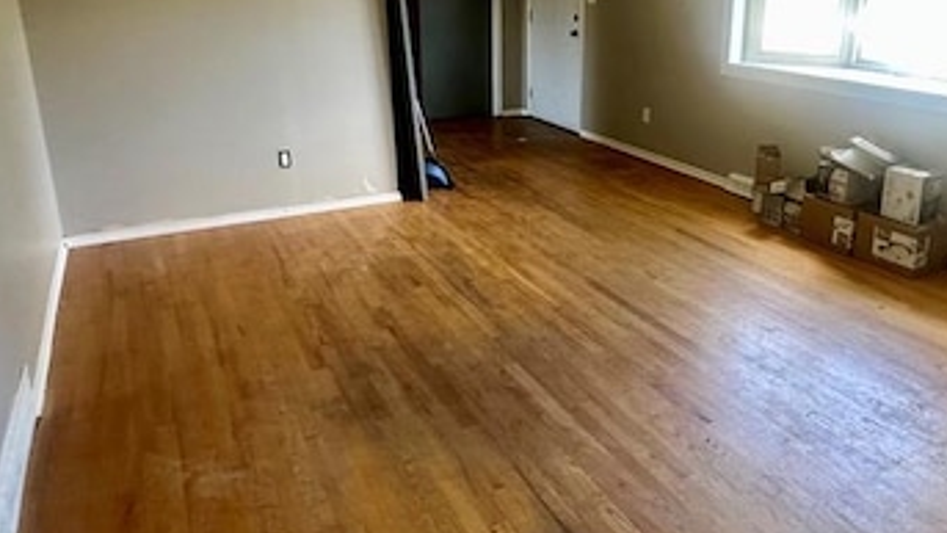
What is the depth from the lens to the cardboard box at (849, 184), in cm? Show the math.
Edge pixels: (824, 182), (880, 192)
Real size across the line of sight ~ 30.0 cm
Apparent size = sqrt((880 - 824)**2 + (192 - 182)**2) = 57 px
Focal length ~ 710 px
Depth = focal length * real size / apparent size = 710 * 30.0 / 57 = 373.7 cm
